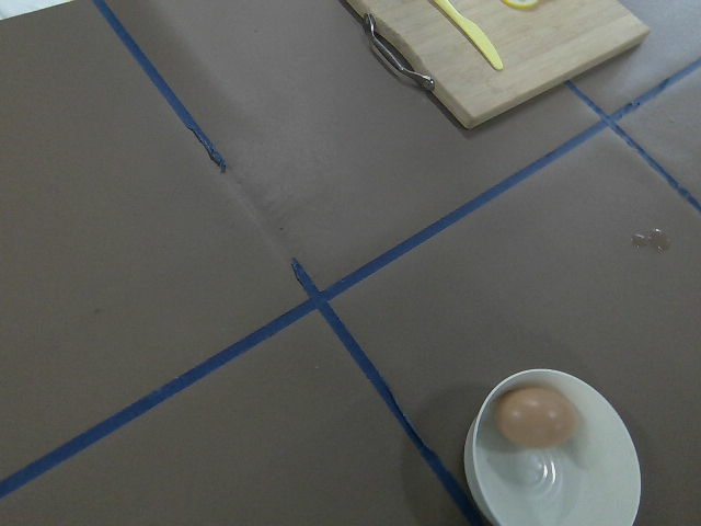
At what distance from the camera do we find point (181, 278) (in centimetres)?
38.9

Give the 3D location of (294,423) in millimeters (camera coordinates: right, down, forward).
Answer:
(-40, 110, 357)

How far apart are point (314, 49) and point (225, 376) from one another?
349mm

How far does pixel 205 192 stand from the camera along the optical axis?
427 mm

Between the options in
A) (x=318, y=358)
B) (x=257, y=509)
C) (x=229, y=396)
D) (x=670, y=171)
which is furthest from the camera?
(x=670, y=171)

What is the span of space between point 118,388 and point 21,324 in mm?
83

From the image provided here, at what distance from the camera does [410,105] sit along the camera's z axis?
0.517m

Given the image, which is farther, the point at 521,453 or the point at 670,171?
the point at 670,171

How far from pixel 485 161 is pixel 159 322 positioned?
33.5cm

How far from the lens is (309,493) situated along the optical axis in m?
0.339

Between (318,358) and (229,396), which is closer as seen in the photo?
(229,396)

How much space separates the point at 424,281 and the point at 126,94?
1.026ft

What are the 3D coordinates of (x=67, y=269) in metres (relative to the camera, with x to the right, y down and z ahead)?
(-0.209, 0.002, 0.376)

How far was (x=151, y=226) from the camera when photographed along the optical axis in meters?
0.404

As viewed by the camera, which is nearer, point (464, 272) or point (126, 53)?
point (464, 272)

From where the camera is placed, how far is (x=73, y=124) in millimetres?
432

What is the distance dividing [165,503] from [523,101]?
49.1 centimetres

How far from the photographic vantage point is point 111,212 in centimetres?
40.3

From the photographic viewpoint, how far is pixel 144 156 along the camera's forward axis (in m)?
0.431

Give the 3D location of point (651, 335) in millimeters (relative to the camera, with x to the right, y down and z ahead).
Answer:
(264, 61, 447)

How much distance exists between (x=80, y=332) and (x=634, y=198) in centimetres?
51.8

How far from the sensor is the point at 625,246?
1.599ft

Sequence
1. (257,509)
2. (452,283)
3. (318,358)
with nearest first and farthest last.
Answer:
(257,509) < (318,358) < (452,283)
